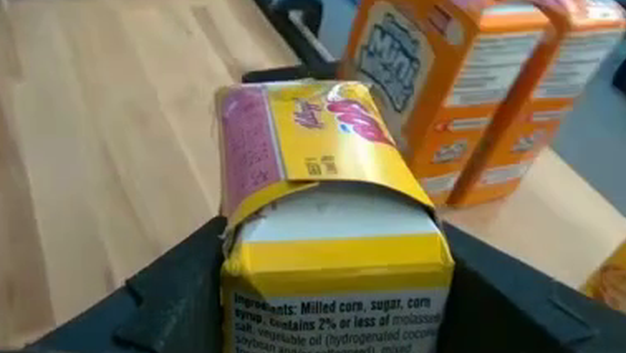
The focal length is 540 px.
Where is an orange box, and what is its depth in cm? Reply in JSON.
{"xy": [451, 27], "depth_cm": 21.2}
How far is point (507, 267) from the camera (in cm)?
7.9
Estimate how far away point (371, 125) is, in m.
0.107
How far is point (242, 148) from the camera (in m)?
0.102
